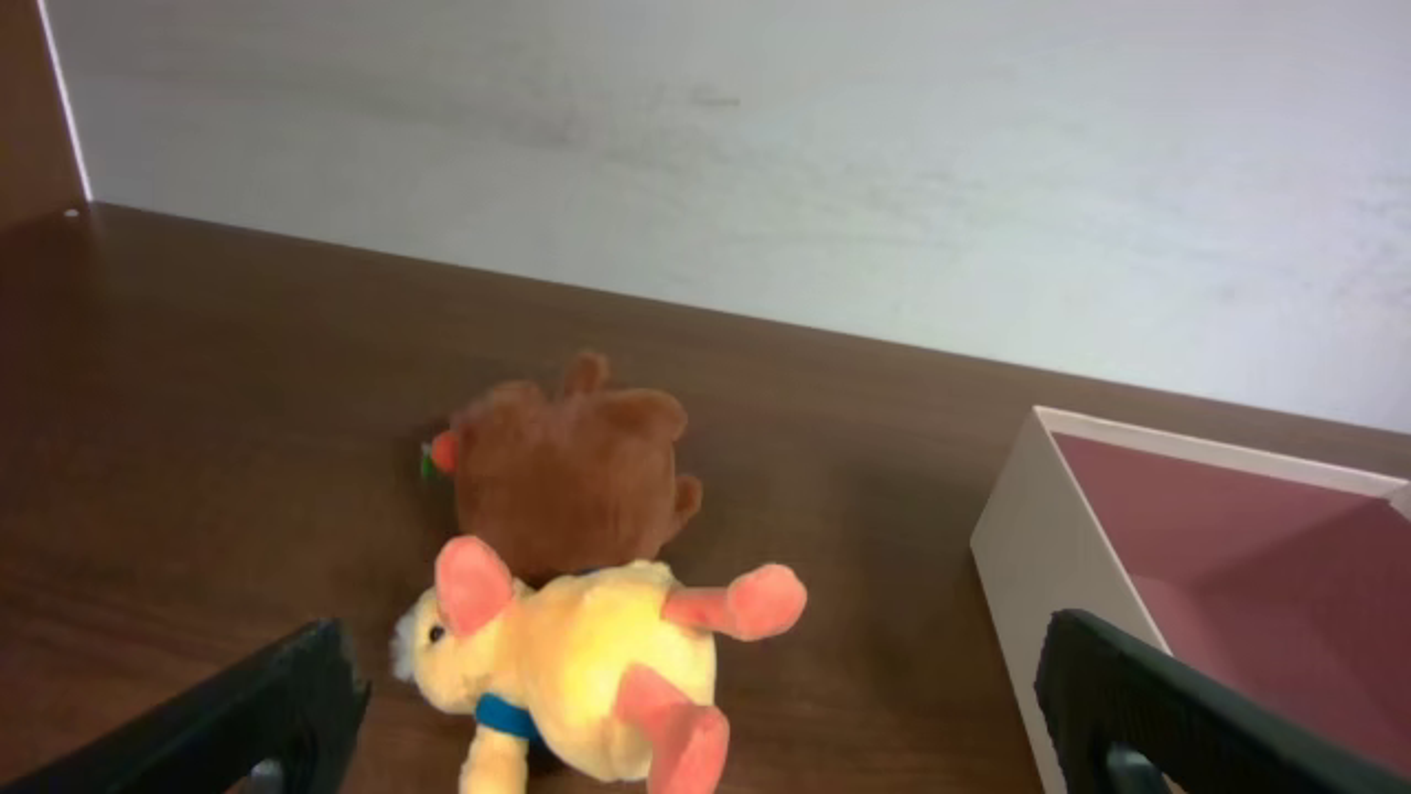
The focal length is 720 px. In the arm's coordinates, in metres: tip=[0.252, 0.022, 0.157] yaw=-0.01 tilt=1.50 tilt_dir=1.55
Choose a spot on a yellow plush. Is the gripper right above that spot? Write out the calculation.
Yellow plush: pixel (576, 662)
Where the gripper would land: below the image
Error right in the image ≈ -0.021 m
Error up in the image ≈ 0.083 m
Image right, in the arm's axes = (cos(yaw), sin(yaw)) = (cos(-0.01), sin(-0.01)) = (1.000, -0.010)
Image up, in the arm's axes = (-sin(yaw), cos(yaw)) = (0.010, 1.000)
Move = error right · image right + error up · image up = -0.021 · (1.000, -0.010) + 0.083 · (0.010, 1.000) = (-0.020, 0.083) m
New position = tip + move = (0.252, 0.022) + (-0.020, 0.083) = (0.232, 0.105) m
Distance to move = √((-0.020)² + 0.083²) = 0.085 m
Lined up (within 0.02 m)? 0.085 ≥ 0.02, so no
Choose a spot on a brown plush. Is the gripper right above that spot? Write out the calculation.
Brown plush: pixel (576, 499)
Where the gripper would land: below the image
Error right in the image ≈ -0.034 m
Error up in the image ≈ 0.164 m
Image right, in the arm's axes = (cos(yaw), sin(yaw)) = (cos(-0.01), sin(-0.01)) = (1.000, -0.010)
Image up, in the arm's axes = (-sin(yaw), cos(yaw)) = (0.010, 1.000)
Move = error right · image right + error up · image up = -0.034 · (1.000, -0.010) + 0.164 · (0.010, 1.000) = (-0.032, 0.164) m
New position = tip + move = (0.252, 0.022) + (-0.032, 0.164) = (0.220, 0.186) m
Distance to move = √((-0.032)² + 0.164²) = 0.167 m
Lined up (within 0.02 m)? 0.167 ≥ 0.02, so no
